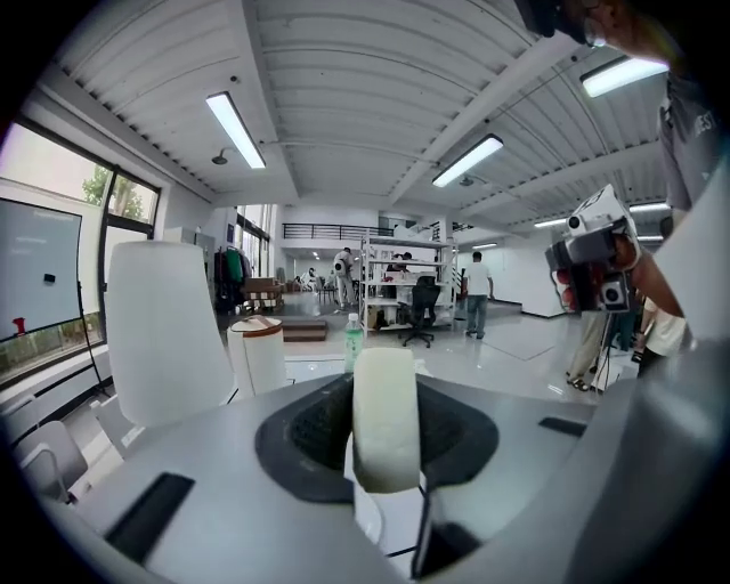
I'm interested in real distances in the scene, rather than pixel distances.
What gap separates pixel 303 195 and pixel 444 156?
104.63 inches

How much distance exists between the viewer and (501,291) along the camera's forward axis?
5579 mm

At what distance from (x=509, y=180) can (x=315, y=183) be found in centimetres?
353.5

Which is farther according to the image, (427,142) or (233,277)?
(233,277)

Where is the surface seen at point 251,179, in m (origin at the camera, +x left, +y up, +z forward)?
(2.142, 2.038, 2.468)

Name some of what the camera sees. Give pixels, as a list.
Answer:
- pale food (386, 416)

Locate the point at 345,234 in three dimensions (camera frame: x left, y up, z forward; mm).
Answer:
(778, 1854, 5453)

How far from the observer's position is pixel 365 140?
182.3 centimetres

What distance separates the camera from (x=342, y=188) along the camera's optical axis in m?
3.15

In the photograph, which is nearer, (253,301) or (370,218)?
(253,301)

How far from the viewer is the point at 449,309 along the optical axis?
142.20 inches

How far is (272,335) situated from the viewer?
376mm

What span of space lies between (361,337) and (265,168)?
316.2 centimetres

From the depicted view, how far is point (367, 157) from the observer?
7.136 ft

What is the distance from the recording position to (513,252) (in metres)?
4.91

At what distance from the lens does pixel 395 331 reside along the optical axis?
351.3cm

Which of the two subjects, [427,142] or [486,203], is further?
[486,203]

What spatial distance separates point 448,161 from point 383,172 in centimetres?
106.3
